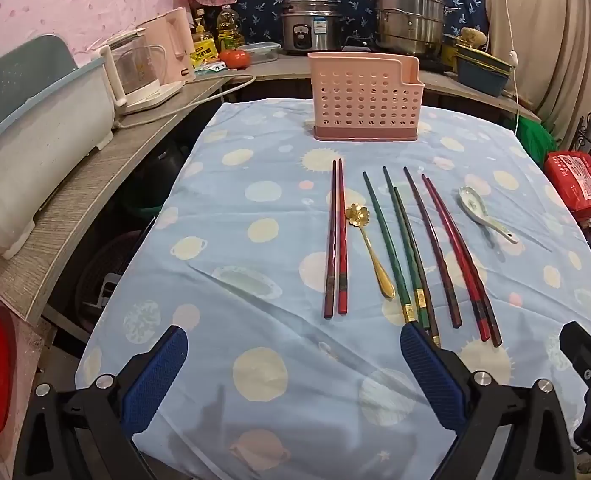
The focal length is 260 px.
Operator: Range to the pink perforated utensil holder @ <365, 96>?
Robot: Estimated at 13.9 in.
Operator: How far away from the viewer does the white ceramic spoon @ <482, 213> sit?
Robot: 10.9 in from the camera.
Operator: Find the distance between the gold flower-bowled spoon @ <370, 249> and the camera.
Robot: Somewhere near 10.3 in.
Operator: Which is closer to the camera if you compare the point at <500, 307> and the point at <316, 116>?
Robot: The point at <500, 307> is closest.
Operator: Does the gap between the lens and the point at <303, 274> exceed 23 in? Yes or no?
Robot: no
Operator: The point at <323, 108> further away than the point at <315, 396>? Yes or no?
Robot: yes
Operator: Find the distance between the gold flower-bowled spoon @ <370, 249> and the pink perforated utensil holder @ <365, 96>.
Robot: roughly 9.9 in
